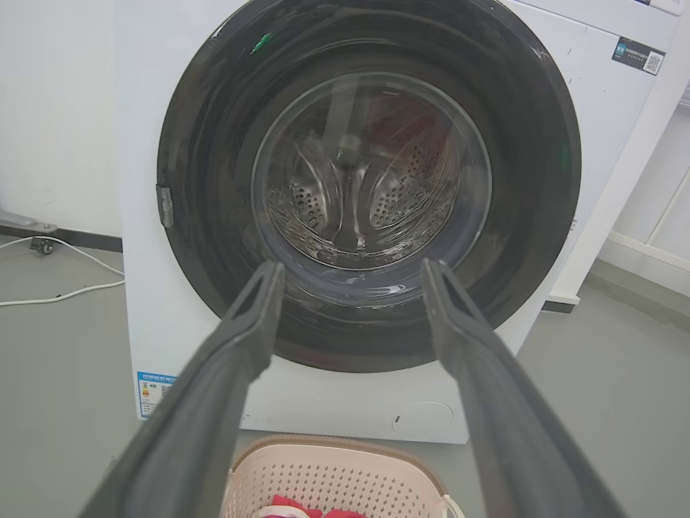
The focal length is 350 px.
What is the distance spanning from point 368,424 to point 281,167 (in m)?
0.474

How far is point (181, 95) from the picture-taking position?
352 mm

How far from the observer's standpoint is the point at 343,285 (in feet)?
1.738

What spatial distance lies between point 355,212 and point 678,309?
178.6 cm

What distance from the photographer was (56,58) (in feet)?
2.761

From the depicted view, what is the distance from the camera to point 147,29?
1.129ft

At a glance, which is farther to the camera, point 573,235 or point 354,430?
point 354,430

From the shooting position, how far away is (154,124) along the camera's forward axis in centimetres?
38.5

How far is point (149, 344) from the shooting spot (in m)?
0.533

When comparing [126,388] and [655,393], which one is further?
[655,393]

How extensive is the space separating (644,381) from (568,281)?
381 millimetres

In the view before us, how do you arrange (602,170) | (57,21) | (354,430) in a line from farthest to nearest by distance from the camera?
(57,21)
(354,430)
(602,170)

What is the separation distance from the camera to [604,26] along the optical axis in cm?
35.7

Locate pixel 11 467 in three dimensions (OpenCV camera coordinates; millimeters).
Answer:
(-510, 319, 536)

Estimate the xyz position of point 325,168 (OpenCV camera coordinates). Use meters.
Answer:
(-0.025, -0.120, 0.463)

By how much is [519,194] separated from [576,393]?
2.581 feet

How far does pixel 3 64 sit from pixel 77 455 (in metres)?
0.939

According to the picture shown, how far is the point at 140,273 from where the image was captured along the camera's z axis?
476mm

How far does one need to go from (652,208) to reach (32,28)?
234.0 cm

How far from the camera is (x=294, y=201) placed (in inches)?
19.00

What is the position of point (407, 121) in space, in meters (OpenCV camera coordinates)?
(0.077, -0.168, 0.420)

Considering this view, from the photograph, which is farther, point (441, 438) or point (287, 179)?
point (441, 438)

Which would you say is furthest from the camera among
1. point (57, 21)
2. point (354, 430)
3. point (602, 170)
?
point (57, 21)
